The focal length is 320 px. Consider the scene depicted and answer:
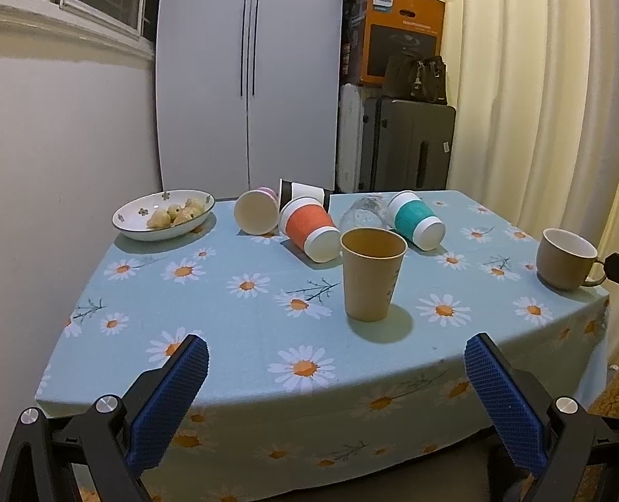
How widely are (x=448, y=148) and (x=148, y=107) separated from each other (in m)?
1.552

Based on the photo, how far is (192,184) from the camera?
5.678ft

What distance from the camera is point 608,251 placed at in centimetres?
68.0

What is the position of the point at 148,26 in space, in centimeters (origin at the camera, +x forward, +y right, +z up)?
(123.7, -88.6, 117.4)

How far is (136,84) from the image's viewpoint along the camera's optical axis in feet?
3.969

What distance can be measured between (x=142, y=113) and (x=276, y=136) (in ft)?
2.463

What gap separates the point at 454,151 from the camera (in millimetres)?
1388

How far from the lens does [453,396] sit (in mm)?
330

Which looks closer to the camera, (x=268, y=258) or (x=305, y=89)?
(x=268, y=258)

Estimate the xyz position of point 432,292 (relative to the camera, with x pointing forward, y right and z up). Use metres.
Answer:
(0.394, 0.159, -0.055)

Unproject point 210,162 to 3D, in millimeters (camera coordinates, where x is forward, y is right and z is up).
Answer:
(1694, -557, 492)

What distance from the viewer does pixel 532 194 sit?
100.1 cm

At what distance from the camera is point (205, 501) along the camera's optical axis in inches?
12.51

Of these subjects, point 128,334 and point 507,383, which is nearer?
point 507,383

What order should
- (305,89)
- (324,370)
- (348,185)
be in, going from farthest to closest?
(348,185) > (305,89) > (324,370)

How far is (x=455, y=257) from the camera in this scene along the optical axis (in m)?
0.478

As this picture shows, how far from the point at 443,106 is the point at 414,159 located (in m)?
0.295

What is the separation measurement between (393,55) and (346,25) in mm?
458

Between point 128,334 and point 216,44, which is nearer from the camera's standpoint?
point 128,334

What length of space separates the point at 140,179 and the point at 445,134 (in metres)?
1.476

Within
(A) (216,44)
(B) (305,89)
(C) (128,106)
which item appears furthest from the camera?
(B) (305,89)

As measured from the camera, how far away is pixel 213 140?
64.61 inches

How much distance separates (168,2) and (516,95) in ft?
5.756
